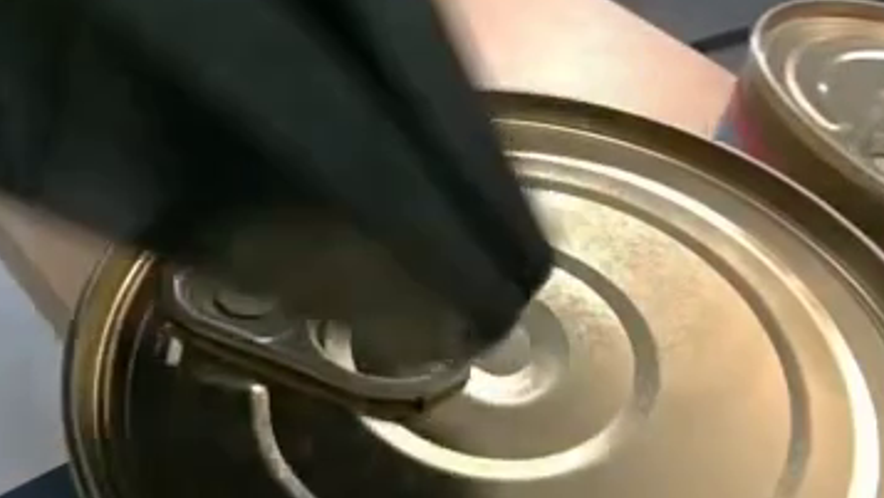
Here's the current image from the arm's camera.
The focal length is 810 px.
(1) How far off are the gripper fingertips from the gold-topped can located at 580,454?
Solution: 1.3 in.
